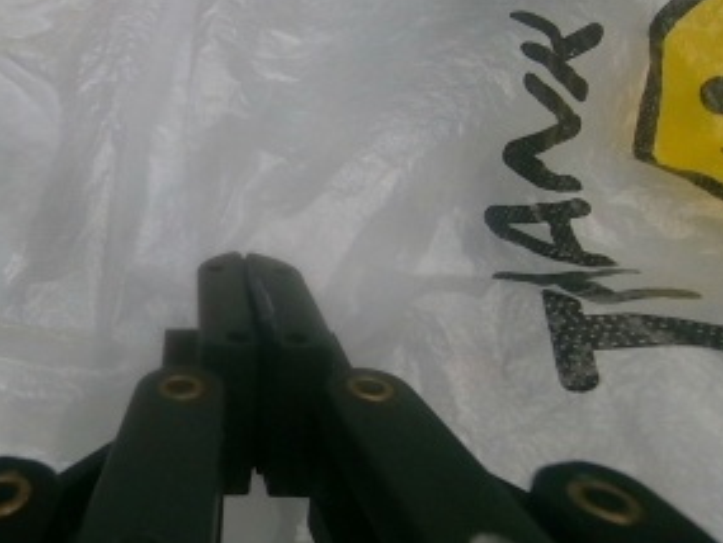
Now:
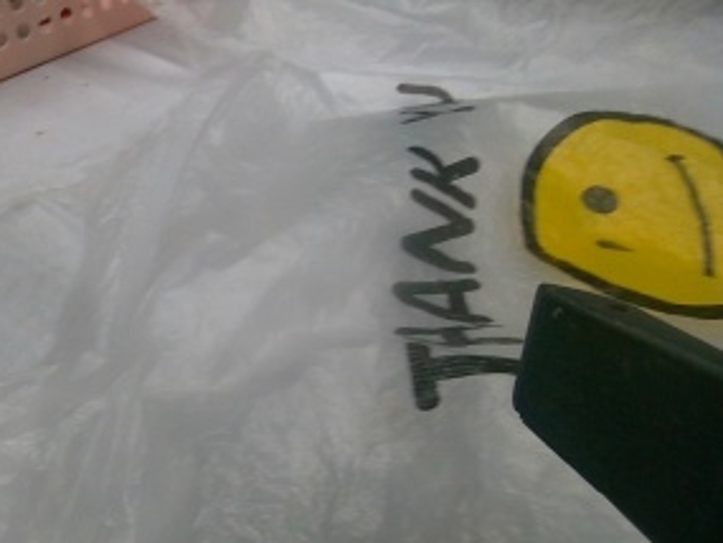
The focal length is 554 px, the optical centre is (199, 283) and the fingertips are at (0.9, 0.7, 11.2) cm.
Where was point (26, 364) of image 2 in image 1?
out of view
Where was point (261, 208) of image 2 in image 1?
[314, 105]
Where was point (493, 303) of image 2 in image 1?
[608, 235]
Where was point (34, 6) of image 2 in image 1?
out of view
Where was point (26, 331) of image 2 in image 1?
out of view
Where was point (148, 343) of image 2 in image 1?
[173, 275]
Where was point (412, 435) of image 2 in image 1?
[557, 425]
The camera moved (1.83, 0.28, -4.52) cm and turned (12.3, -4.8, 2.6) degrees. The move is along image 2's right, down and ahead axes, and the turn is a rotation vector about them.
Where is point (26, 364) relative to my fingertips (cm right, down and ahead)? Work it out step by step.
In image 1: out of view, so can't triangulate
Depth by eye ≈ 16.9 cm
Right of the camera = (x - centre x) × depth / focal length = (26 - 199) × 16.9 / 554 = -5.3 cm
Down from the camera = (y - centre y) × depth / focal length = (364 - 283) × 16.9 / 554 = 2.5 cm
From the fingertips = (right, down, depth) - fingertips = (-5.3, 2.5, 16.9) - (0.9, 0.7, 11.2) = (-6.2, 1.8, 5.7) cm
Between the fingers? no
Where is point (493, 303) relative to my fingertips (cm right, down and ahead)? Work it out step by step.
In image 1: (608, 235)
Lens distortion: small
Without the rotation = (608, 235) rotated by (-12.3, 4.8, -2.6) degrees = (685, 334)
Disparity in x = 685 - 493 = 192 px
Pixels from centre = 685 - 199 = 486 px
Depth = (focal length × move right - pixels from centre × move ahead) / disparity = (554 × 1.83 - 486 × (-4.52)) / 192 = (1013.82 - (-2196.72)) / 192 = 3210.54 / 192 = 16.7 cm
Right of the camera = (x - centre x) × depth / focal length = (493 - 199) × 16.7 / 554 = 8.9 cm
Down from the camera = (y - centre y) × depth / focal length = (303 - 283) × 16.7 / 554 = 0.6 cm
From the fingertips = (right, down, depth) - fingertips = (8.9, 0.6, 16.7) - (0.9, 0.7, 11.2) = (8.0, -0.1, 5.5) cm
Between the fingers? no
